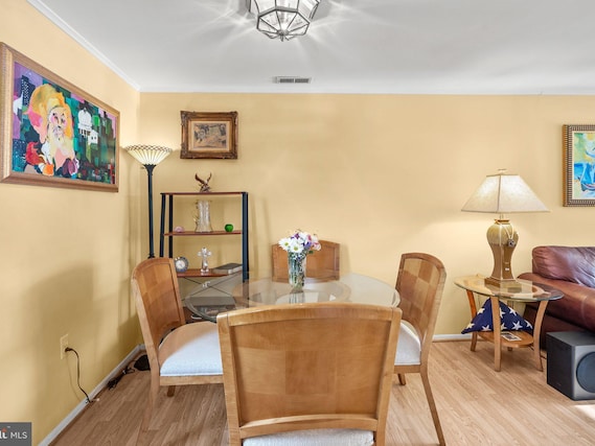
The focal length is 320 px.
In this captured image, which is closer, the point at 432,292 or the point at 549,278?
the point at 432,292

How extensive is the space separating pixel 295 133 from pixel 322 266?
1.25 m

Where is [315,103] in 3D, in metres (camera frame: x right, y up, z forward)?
(0.16, 1.10, 2.95)

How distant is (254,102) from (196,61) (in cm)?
65

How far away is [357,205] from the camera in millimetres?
2987

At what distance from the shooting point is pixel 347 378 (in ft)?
3.20

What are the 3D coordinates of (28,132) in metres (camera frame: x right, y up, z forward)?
(-1.35, 0.46, 1.58)

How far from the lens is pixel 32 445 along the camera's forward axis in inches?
64.6

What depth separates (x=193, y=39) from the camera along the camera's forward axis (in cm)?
208

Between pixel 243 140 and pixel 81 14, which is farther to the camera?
pixel 243 140

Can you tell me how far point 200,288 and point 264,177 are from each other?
4.13 ft

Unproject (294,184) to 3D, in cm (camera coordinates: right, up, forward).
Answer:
(-3, 36, 296)

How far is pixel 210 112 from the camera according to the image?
114 inches

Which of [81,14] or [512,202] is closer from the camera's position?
[81,14]

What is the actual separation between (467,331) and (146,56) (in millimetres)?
3332

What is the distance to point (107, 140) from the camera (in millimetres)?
2321

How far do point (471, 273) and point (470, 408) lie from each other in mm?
1387

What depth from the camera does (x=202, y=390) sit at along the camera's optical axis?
225 cm

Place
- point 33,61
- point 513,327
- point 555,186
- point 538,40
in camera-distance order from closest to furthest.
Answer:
point 33,61, point 538,40, point 513,327, point 555,186

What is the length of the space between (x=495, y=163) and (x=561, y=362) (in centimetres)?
175

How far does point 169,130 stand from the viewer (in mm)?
2893

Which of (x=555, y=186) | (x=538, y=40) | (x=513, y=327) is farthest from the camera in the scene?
(x=555, y=186)

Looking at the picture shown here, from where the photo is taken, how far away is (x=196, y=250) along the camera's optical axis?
2.93 meters
